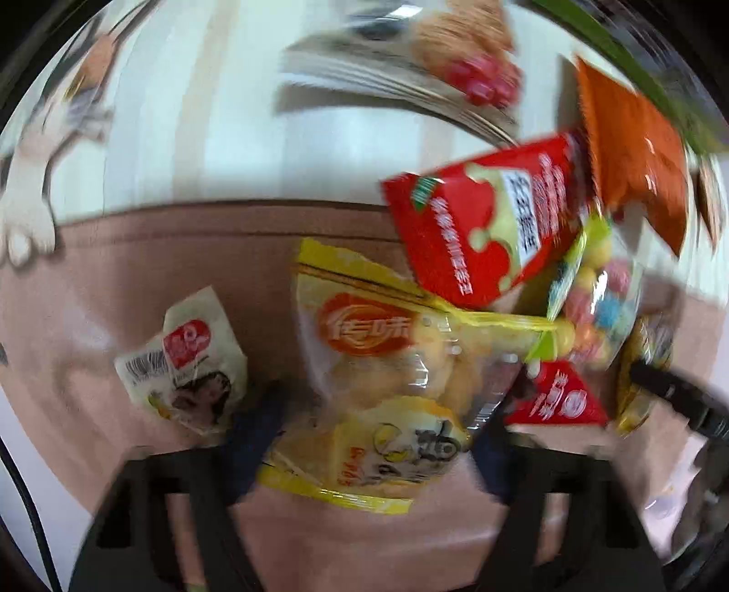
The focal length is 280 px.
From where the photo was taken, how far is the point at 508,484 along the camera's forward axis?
1.95 inches

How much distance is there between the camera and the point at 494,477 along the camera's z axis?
5.5 centimetres

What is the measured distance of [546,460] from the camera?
48 mm

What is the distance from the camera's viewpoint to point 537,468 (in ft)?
0.150

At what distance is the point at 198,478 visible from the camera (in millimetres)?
42
